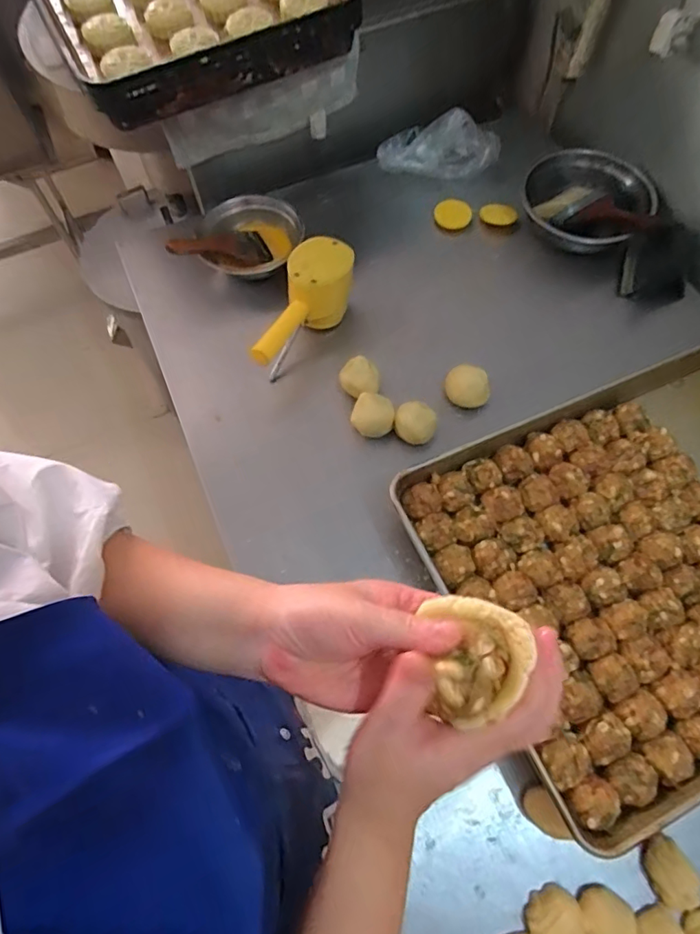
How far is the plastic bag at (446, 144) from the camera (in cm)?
90.1
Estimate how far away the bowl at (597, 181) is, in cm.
83.3
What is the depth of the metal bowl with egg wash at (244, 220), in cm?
83.0
